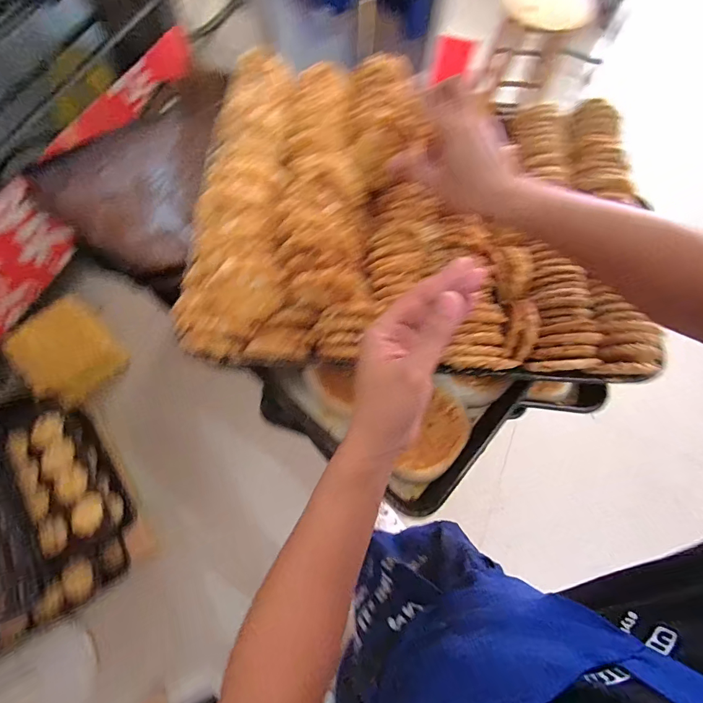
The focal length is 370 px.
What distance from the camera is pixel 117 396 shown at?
4.521 feet

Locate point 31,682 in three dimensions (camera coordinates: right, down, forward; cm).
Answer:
(-104.1, 107.5, 120.1)

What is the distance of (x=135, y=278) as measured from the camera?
2.937ft

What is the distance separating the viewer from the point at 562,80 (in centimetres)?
174.4

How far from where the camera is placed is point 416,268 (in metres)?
0.455

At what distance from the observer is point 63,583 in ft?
2.960

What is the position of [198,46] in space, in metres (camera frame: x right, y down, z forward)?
(-0.760, -1.522, 1.841)

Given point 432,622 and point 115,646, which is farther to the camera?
point 115,646

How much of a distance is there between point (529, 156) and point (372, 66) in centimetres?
25.6

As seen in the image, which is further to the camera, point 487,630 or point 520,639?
point 487,630

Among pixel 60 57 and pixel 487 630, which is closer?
pixel 487 630

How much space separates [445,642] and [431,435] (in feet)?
0.696

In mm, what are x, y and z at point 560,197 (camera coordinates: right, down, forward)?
(208, -153, 368)

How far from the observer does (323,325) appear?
1.434ft

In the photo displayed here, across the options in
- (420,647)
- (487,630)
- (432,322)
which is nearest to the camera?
(432,322)

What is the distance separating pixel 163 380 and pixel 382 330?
4.453 ft

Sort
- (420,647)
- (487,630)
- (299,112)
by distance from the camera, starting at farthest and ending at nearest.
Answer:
(299,112), (420,647), (487,630)

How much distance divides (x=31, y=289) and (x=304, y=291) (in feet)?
4.718

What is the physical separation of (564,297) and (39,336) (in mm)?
1620

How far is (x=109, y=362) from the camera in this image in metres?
1.371

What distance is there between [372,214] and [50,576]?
3.643 feet

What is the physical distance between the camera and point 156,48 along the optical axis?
4.770 ft

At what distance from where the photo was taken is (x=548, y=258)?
461 millimetres
